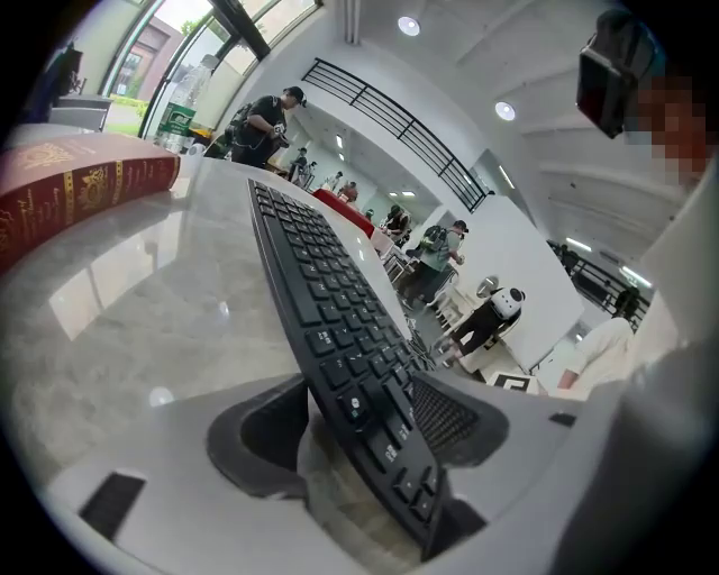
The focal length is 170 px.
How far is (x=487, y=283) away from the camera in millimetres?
3226

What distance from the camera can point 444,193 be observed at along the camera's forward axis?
442.6 centimetres

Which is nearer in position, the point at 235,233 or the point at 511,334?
the point at 235,233

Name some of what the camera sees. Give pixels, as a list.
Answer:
- marble table (147,304)
- red book (79,192)

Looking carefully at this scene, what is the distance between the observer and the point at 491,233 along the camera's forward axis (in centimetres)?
363.5

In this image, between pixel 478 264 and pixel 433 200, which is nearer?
pixel 478 264

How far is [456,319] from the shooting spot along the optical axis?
129.54 inches

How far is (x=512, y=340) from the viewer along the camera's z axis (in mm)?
2262

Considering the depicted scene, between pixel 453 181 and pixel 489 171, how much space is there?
209.3 centimetres

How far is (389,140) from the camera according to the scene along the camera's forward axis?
11.883 feet

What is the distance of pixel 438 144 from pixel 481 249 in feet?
11.03

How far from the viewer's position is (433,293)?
3856mm

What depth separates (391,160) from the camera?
4.08 metres

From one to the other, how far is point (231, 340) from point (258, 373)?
1.24 inches

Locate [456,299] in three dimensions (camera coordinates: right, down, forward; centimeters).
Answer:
(212.9, 15.1, 353.5)

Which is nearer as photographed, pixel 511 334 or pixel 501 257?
pixel 511 334

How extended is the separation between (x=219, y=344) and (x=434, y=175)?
5.75m

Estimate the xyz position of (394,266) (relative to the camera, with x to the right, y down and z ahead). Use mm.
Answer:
(745, -577, 3738)
